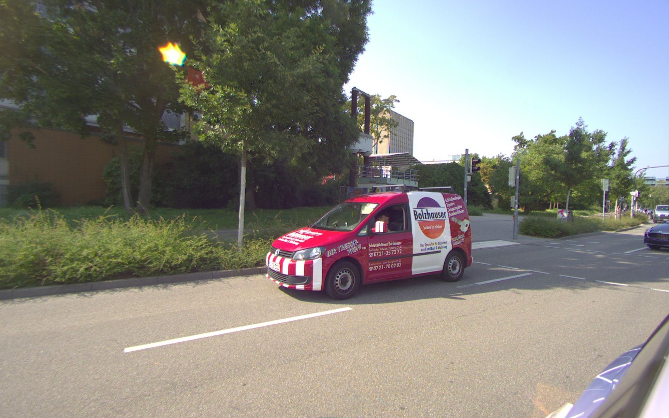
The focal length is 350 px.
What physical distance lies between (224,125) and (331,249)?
440 centimetres

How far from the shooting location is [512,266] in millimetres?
8429

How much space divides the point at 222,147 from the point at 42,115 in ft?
31.4

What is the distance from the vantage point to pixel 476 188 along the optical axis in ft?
150

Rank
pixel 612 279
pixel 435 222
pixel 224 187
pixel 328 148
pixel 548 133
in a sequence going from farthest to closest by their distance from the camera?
pixel 548 133, pixel 224 187, pixel 328 148, pixel 612 279, pixel 435 222

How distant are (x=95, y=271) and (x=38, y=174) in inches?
757

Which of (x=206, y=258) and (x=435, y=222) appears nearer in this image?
(x=435, y=222)

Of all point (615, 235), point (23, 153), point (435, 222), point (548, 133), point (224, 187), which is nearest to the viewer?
point (435, 222)

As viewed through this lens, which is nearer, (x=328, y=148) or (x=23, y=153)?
(x=328, y=148)

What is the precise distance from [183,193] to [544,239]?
73.3ft

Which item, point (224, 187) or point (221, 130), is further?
point (224, 187)

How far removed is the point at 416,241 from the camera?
20.7 feet

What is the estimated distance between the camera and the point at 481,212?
33192 millimetres

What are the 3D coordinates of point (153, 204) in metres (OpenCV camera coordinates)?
(-11.28, -0.04, 22.12)

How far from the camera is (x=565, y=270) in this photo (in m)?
8.10

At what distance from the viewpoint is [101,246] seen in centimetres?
635

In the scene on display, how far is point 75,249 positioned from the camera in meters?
6.17

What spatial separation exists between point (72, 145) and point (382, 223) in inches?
908

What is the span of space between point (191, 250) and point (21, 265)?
8.53ft

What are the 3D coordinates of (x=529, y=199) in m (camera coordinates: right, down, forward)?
(20.53, -0.51, 35.63)

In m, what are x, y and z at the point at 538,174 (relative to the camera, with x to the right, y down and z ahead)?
(21.00, -2.93, 34.91)

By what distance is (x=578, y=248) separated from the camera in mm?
12225

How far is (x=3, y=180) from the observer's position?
62.2 feet
